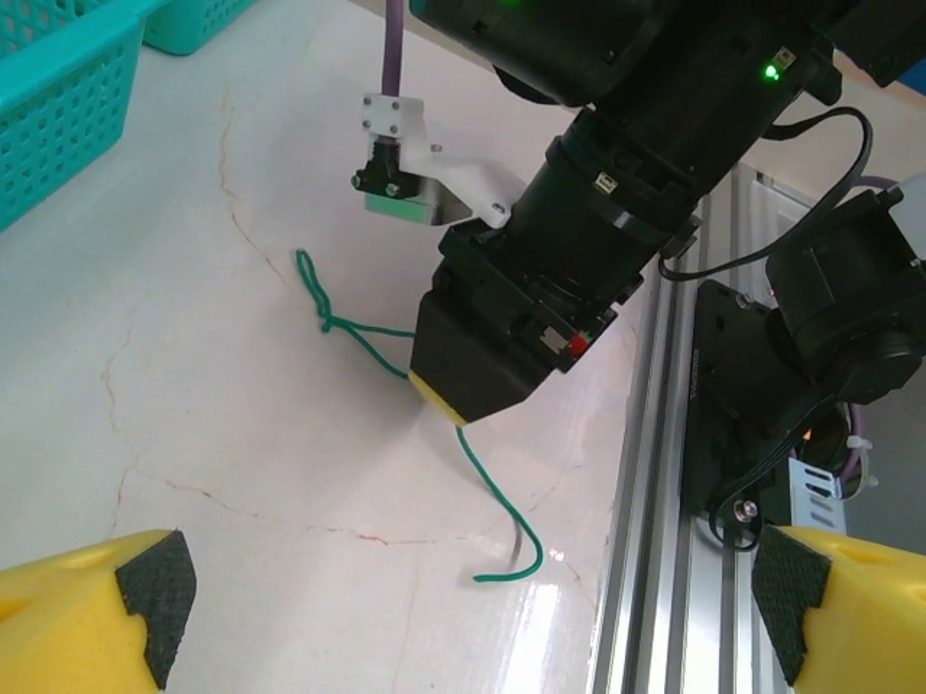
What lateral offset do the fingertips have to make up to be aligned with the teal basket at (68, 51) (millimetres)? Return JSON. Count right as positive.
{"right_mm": -160}

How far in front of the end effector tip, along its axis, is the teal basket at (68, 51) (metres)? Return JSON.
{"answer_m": 0.183}

